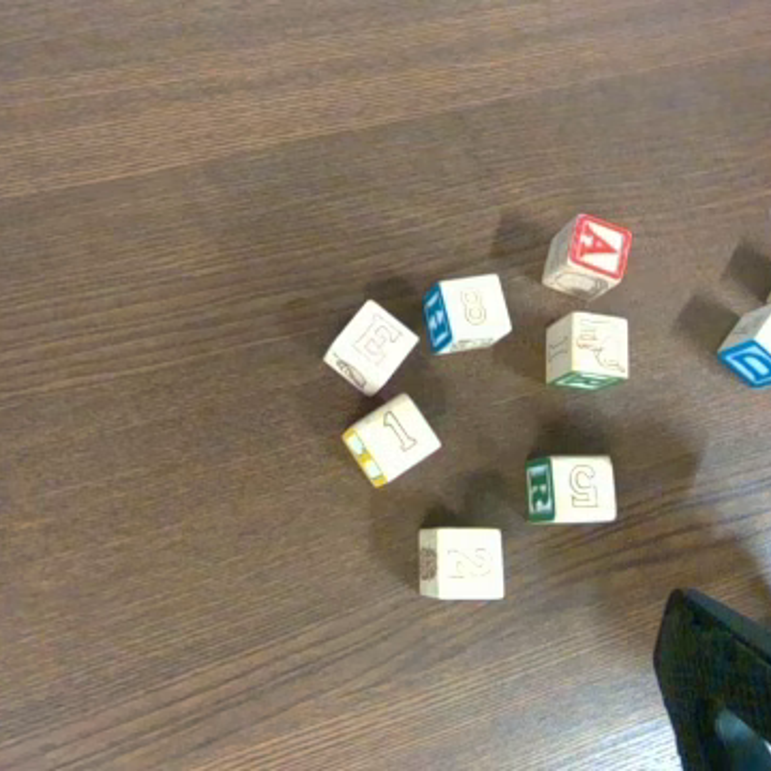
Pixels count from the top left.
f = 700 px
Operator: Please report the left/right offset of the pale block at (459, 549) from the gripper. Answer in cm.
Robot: 6.2 centimeters right
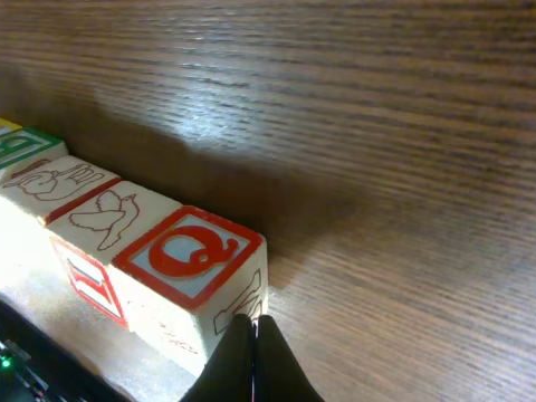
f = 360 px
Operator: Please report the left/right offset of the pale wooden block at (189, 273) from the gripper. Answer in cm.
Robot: 1.5 centimeters left
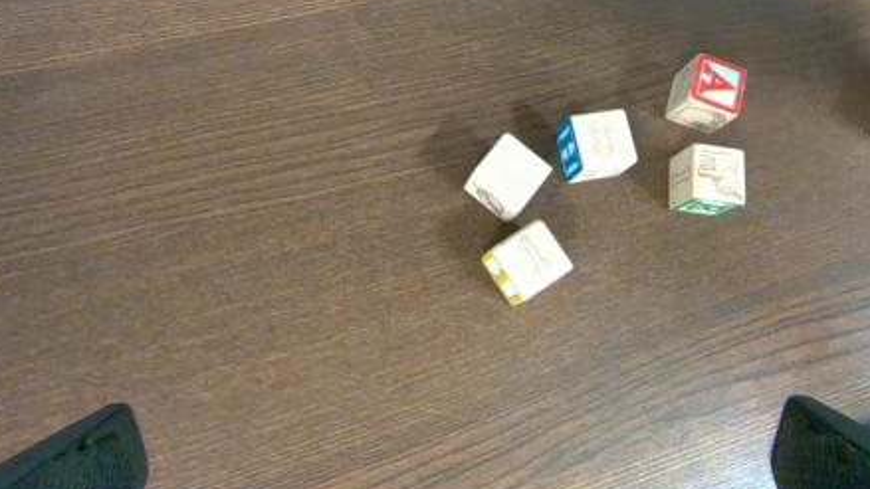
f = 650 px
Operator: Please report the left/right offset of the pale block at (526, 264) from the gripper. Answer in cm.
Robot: 3.1 centimeters right
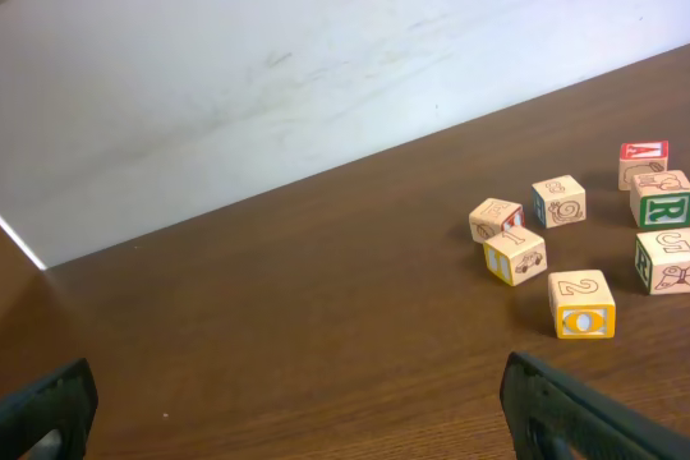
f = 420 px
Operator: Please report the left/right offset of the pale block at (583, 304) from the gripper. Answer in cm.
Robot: 16.6 centimeters right
